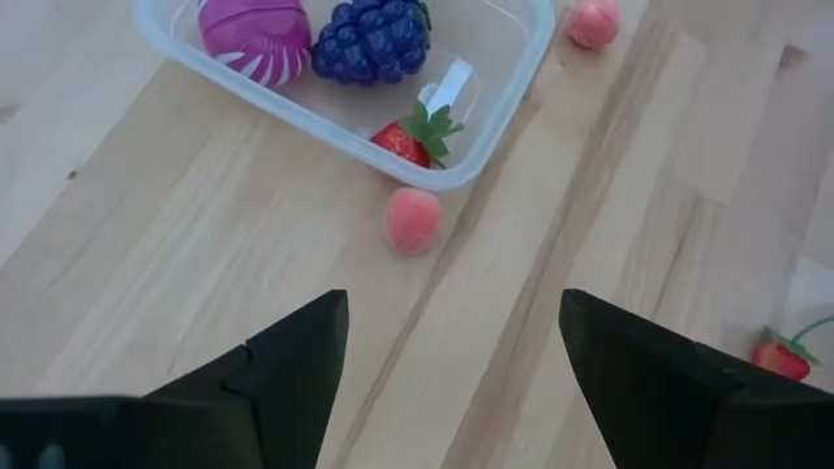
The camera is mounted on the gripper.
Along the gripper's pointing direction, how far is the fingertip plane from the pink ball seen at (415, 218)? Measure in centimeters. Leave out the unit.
9.5
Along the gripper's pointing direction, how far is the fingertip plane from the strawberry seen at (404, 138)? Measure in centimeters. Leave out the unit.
11.3
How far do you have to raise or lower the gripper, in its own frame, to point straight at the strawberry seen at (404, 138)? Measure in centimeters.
up 3.1
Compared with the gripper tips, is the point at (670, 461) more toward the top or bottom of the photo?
Bottom
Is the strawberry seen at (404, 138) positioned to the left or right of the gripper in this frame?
left
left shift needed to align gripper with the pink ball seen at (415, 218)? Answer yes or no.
Yes
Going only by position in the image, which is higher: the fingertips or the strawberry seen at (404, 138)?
The strawberry seen at (404, 138)
